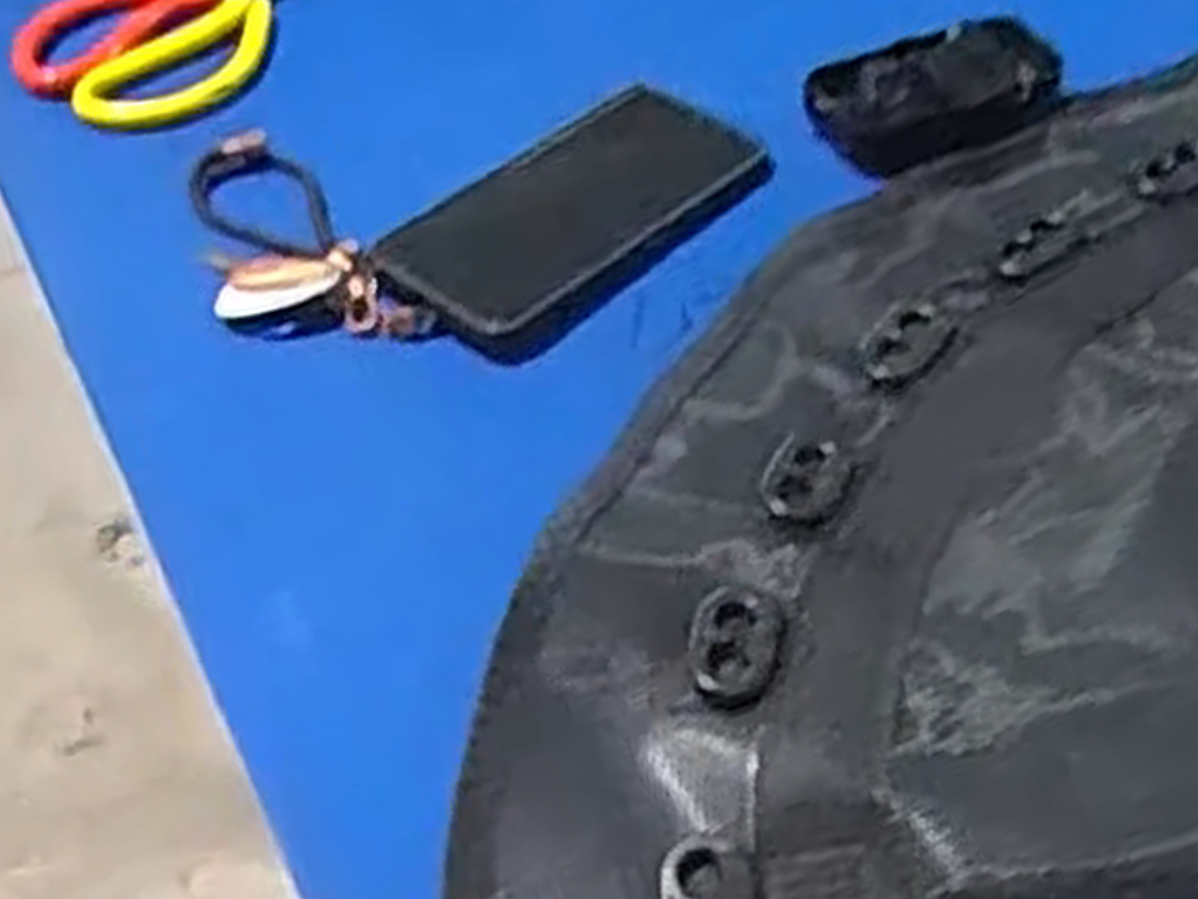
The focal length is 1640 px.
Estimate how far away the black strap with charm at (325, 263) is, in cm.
65.3
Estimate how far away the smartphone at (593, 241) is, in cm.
65.6
